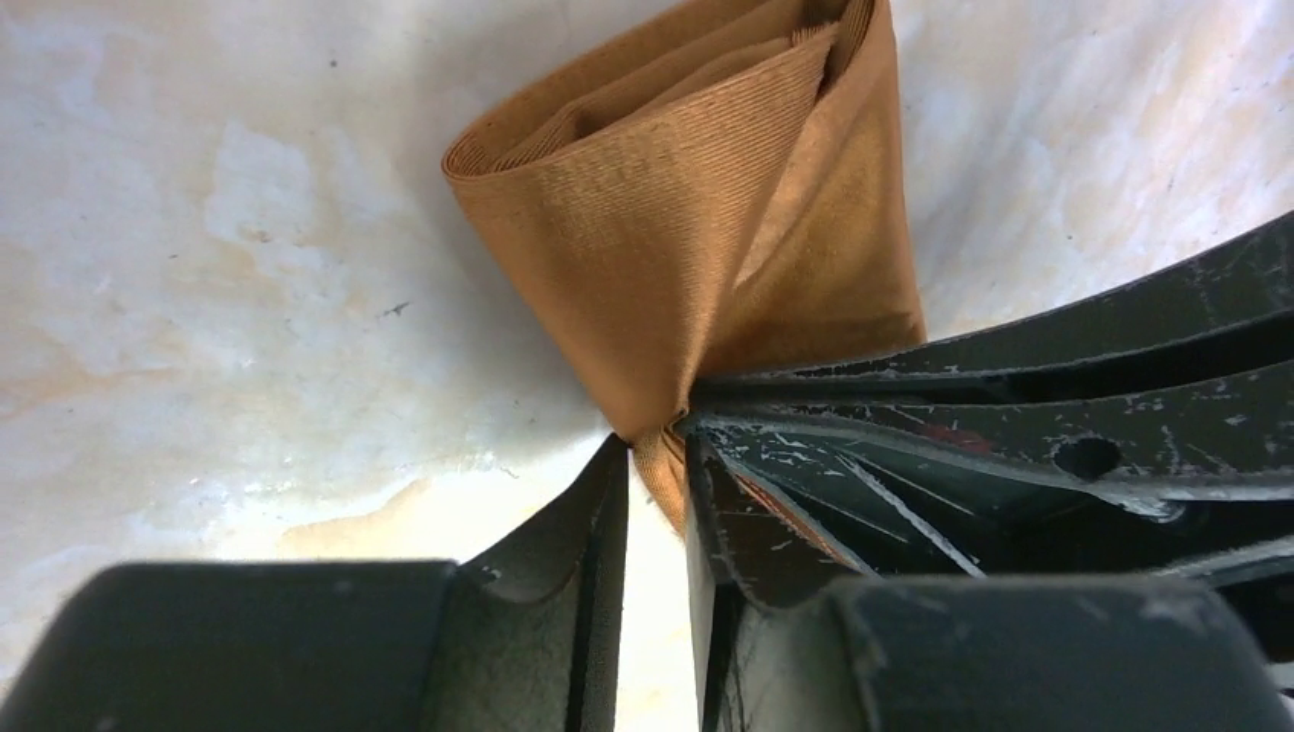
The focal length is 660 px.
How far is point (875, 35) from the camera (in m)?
0.113
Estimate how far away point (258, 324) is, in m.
0.107
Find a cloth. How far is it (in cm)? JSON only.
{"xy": [676, 183], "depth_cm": 10.2}
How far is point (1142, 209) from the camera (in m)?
0.233
